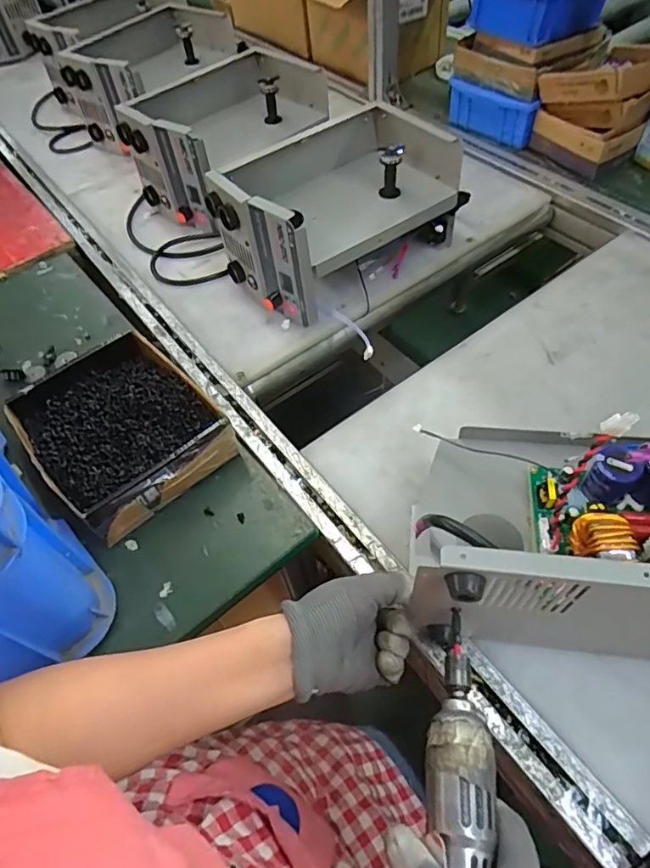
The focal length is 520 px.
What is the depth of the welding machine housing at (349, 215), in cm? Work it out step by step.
Endpoints: (225, 254), (463, 153)
Real span ≈ 34.8 cm
Apparent span = √((463 - 225)² + (254 - 153)²) = 259 px
Depth = focal length × real span / apparent span = 520 × 34.8 / 259 = 69.9 cm
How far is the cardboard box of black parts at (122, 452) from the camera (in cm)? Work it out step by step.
Endpoints: (47, 487), (192, 381)
Real span ≈ 19.5 cm
Apparent span = √((192 - 47)² + (487 - 381)²) = 180 px
Depth = focal length × real span / apparent span = 520 × 19.5 / 180 = 56.3 cm
